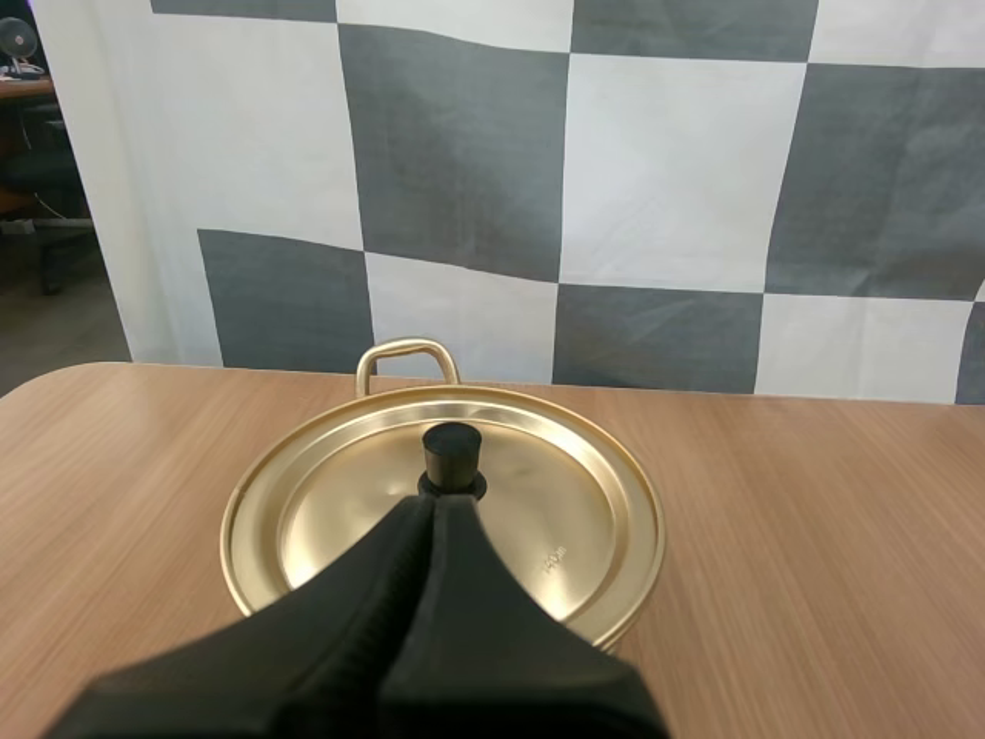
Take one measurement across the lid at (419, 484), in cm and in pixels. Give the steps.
Actual size ≈ 17.1 cm
Edges: (250, 469), (660, 506)
Size in the image = √((660 − 250)² + (506 − 469)²) = 412 px
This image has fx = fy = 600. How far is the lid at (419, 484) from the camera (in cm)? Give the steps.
Depth = focal length × actual size ÷ size in the image = 600 × 17.1 ÷ 412 = 24.9 cm
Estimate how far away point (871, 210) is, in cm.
42.6
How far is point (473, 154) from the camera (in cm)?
43.0
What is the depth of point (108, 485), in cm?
34.8
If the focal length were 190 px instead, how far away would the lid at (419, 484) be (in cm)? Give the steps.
Depth = focal length × actual size ÷ size in the image = 190 × 17.1 ÷ 412 = 7.9 cm
